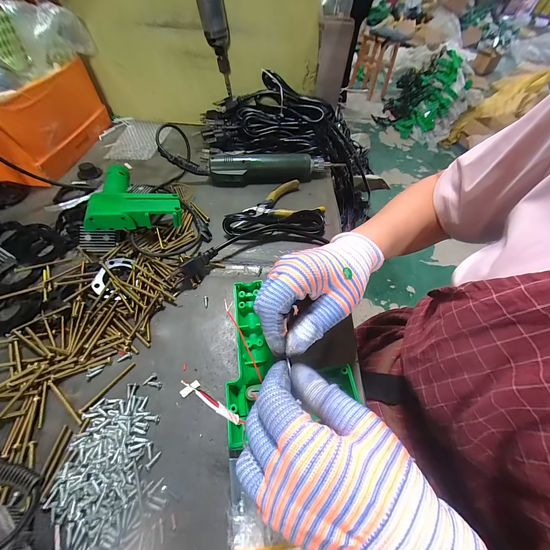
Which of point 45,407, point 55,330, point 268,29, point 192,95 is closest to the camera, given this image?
point 45,407

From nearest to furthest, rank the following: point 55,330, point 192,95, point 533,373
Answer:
point 533,373, point 55,330, point 192,95

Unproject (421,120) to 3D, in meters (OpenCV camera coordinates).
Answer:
(1.324, -1.397, 2.225)

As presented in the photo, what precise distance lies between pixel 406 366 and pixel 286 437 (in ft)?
0.559

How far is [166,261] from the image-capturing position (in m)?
0.337

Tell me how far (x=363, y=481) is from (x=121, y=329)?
0.875ft

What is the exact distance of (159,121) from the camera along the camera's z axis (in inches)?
23.34

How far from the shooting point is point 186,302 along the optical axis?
30.3 cm

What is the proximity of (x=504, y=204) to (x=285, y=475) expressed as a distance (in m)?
0.284

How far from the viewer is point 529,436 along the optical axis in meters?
0.153

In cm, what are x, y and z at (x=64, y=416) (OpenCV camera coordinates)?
(-19.3, 13.0, 22.6)

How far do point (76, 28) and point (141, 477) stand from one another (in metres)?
0.705

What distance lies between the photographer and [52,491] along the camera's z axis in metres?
0.194

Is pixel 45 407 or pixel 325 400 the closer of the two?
pixel 325 400

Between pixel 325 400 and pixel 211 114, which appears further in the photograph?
pixel 211 114

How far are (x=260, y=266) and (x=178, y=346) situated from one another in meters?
0.141

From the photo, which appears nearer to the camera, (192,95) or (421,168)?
(192,95)

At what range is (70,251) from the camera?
0.343 meters

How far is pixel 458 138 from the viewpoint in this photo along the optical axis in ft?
6.988

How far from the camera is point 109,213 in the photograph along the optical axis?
309 millimetres

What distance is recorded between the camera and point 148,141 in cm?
51.0

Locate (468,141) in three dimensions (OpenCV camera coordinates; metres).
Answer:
(1.665, -1.143, 2.113)

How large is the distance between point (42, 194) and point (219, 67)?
0.399 metres
